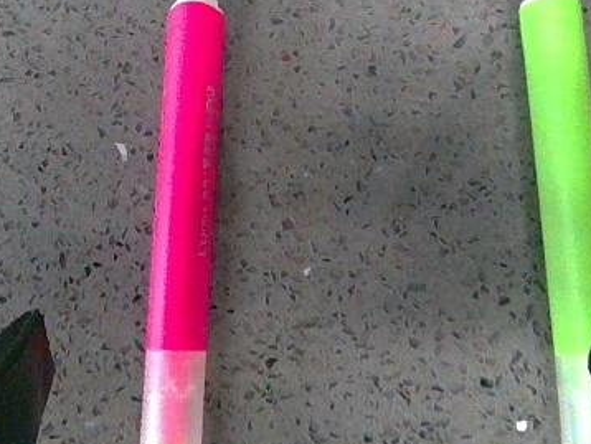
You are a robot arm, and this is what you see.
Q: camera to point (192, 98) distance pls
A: ~16.8 cm
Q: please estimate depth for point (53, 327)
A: ~17.3 cm
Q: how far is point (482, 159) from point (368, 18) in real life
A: ~5.1 cm
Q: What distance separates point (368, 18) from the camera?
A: ~18.5 cm
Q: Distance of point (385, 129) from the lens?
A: ~17.9 cm
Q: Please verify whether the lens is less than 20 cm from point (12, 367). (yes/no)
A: Yes
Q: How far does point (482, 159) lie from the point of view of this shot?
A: ~17.6 cm
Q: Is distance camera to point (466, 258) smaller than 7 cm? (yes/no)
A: No
